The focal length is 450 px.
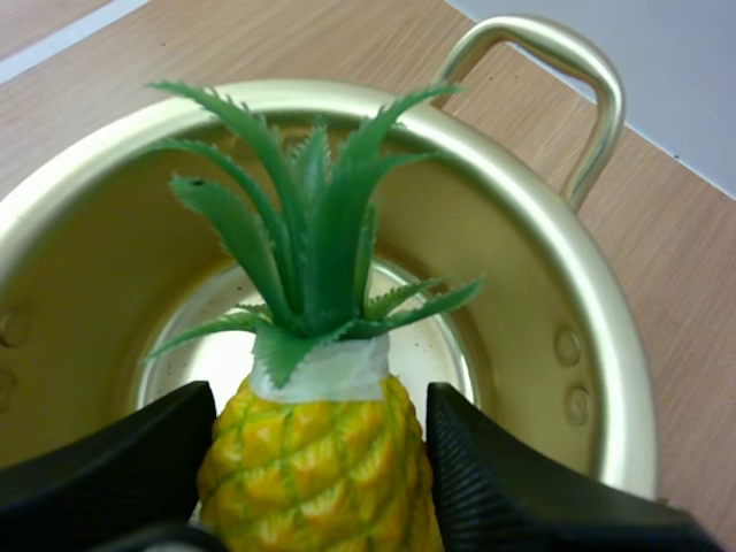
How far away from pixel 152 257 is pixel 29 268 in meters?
0.040

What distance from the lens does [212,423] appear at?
0.117 meters

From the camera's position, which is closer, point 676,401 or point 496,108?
point 676,401

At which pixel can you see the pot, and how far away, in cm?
(552, 289), 11.6 cm

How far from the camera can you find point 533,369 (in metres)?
0.133

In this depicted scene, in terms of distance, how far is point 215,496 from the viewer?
3.71 inches

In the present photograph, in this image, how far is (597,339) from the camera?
103 mm

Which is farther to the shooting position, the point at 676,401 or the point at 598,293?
the point at 676,401

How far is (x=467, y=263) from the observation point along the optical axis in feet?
0.488

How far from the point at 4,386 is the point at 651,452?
154 millimetres

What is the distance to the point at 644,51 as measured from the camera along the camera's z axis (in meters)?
0.243

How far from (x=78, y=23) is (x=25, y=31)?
0.024 metres

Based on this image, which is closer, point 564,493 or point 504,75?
point 564,493

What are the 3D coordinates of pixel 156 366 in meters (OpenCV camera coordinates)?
(-0.079, 0.032, 0.164)

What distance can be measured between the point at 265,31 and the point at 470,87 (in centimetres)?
11.1

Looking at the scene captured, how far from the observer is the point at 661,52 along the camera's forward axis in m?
0.244

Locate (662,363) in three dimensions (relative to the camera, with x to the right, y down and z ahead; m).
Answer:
(0.119, 0.034, 0.179)

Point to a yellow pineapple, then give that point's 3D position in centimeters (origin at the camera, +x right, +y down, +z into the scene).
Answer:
[312,483], at (-1.1, 3.8, 8.4)

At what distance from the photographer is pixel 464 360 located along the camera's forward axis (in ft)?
0.553
